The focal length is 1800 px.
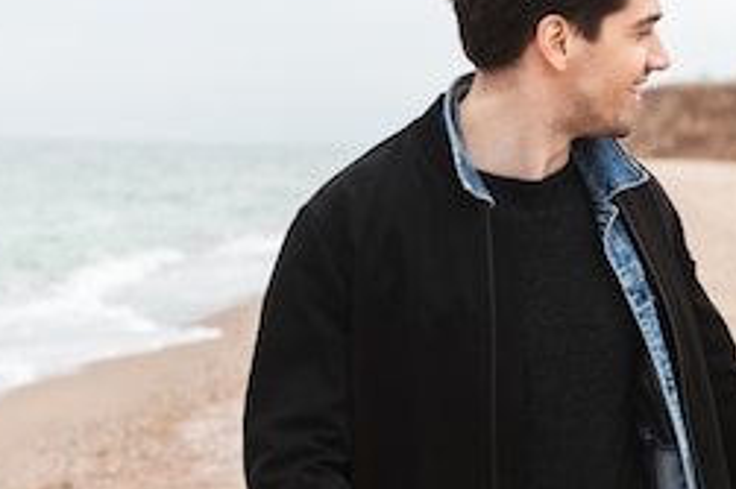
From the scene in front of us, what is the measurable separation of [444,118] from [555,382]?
1.45 ft

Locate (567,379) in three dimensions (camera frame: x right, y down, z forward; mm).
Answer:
(299, 202, 2679)

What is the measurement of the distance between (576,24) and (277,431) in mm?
750

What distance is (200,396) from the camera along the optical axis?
15510 millimetres

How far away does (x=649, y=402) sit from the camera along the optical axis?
8.99 ft

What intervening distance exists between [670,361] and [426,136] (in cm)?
51

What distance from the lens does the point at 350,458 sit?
8.61ft

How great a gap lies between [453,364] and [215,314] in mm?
21754

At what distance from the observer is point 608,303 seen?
2731mm

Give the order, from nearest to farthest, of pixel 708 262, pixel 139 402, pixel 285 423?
pixel 285 423, pixel 139 402, pixel 708 262

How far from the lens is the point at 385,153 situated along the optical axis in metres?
2.74

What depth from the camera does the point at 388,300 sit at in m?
2.61

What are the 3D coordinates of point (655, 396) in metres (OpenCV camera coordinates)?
(0.44, 0.23, 2.72)

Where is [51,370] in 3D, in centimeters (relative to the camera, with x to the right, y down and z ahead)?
(-320, 128, 1844)

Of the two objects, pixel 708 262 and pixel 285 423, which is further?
pixel 708 262

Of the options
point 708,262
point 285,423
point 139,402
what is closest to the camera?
point 285,423

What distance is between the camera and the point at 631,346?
8.99ft

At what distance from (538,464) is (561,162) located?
1.58ft

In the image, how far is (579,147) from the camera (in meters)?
2.84

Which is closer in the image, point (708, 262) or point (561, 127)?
point (561, 127)

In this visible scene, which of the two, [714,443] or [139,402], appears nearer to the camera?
[714,443]

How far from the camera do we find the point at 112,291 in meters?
29.2

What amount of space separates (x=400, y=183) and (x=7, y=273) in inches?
1216
